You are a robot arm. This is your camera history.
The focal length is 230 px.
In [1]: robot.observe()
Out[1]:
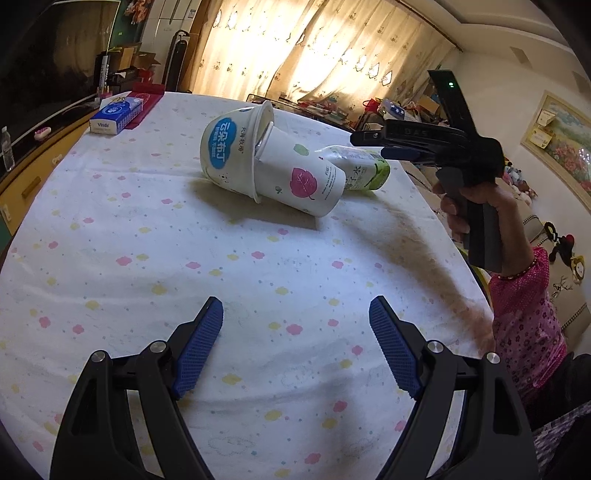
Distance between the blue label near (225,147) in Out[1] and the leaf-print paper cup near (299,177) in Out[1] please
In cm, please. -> 6.4
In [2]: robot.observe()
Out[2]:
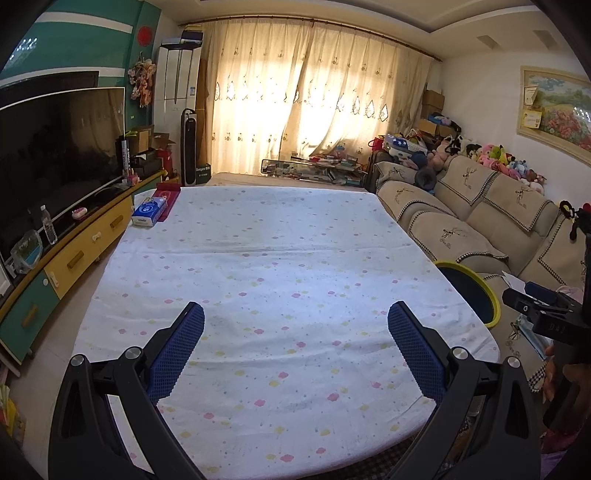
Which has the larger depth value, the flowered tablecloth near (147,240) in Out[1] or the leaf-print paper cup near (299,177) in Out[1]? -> leaf-print paper cup
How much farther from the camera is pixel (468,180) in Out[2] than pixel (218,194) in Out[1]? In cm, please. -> 136.1
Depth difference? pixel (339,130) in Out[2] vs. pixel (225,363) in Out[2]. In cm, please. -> 243.8
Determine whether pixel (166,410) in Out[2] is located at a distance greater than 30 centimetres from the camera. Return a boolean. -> false
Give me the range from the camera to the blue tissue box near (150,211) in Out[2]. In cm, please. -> 37.8
